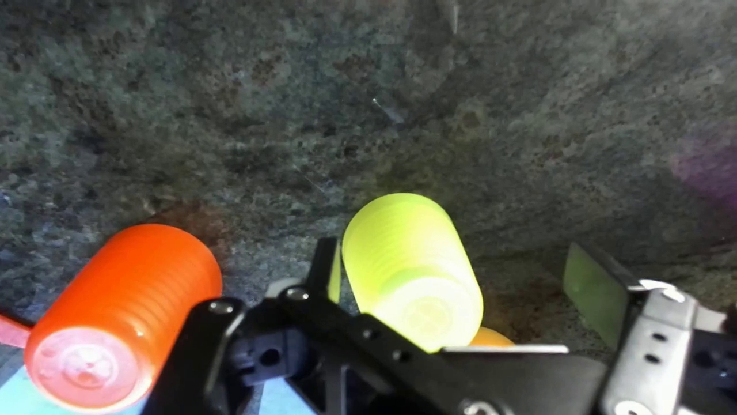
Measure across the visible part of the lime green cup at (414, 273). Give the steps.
Physical span ~ 6.1 cm
Opposite edges: (354, 296), (466, 255)
Apparent span = sqrt((466 - 354)**2 + (296 - 255)**2) = 119 px
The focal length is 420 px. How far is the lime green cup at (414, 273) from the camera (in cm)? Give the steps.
Depth = focal length * physical span / apparent span = 420 * 6.1 / 119 = 21.5 cm
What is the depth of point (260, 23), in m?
0.228
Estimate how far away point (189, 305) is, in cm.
22.6
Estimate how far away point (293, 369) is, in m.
0.115
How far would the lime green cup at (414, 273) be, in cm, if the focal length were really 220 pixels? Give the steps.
Depth = focal length * physical span / apparent span = 220 * 6.1 / 119 = 11.3 cm
